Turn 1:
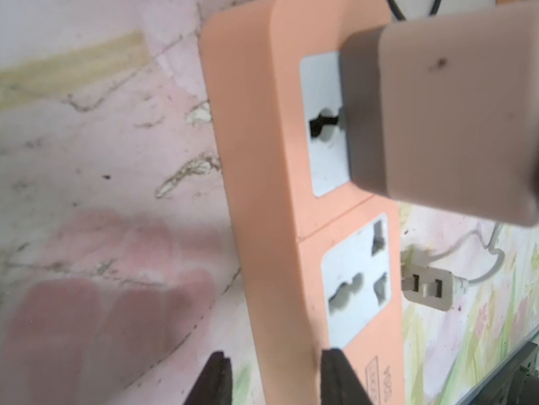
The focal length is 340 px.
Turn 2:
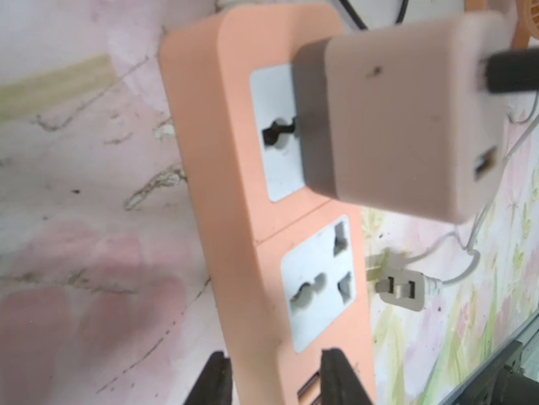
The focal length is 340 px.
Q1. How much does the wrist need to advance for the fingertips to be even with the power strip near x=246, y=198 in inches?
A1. 0.5 inches

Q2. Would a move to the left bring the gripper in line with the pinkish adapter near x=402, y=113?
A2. no

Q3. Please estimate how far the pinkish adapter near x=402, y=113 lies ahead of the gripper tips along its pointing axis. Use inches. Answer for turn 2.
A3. 0.3 inches

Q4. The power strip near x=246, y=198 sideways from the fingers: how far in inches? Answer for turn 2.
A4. left: 0.3 inches

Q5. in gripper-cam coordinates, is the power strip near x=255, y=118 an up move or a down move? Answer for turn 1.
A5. up

